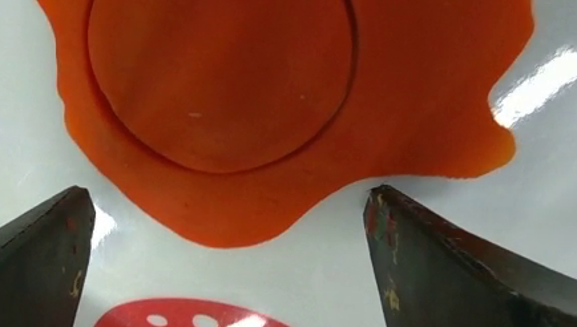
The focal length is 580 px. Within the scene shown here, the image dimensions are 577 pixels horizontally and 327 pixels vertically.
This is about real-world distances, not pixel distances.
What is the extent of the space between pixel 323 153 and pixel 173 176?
41 millimetres

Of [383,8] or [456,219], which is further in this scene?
[456,219]

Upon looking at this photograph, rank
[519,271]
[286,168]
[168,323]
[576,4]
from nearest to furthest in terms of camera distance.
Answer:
[519,271] → [576,4] → [286,168] → [168,323]

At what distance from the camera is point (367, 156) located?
0.489 feet

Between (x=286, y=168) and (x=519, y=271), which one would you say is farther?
(x=286, y=168)

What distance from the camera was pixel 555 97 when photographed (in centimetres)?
13.9

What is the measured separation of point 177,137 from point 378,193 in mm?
53

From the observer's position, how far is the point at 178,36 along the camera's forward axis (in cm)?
13.5

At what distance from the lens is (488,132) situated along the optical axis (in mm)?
144

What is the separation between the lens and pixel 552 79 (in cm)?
13.7

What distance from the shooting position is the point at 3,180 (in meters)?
0.162

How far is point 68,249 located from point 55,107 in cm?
4.4

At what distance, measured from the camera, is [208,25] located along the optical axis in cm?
13.3

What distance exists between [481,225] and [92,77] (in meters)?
0.109

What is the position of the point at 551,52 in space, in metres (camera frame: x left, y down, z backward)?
(-0.059, -0.025, -0.134)

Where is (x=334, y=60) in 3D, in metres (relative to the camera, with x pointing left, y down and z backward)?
(-0.010, -0.024, -0.136)

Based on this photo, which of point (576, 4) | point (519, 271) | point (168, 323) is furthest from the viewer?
point (168, 323)

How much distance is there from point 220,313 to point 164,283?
2.0cm

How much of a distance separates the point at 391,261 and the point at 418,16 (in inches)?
2.16

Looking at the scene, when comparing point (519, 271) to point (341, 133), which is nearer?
point (519, 271)

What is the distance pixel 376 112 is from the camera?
0.143 meters

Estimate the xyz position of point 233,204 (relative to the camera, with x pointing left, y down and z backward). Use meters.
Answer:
(0.016, 0.011, -0.159)

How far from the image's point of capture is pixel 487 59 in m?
0.135
